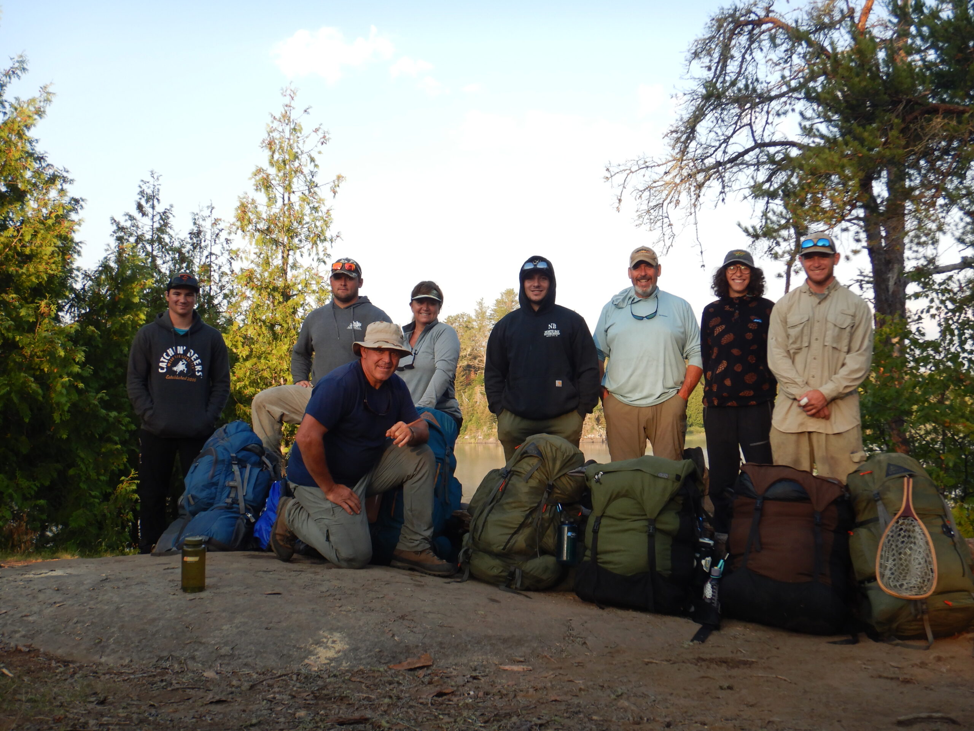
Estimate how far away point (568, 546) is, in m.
5.18
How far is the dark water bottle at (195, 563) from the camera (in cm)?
419.1
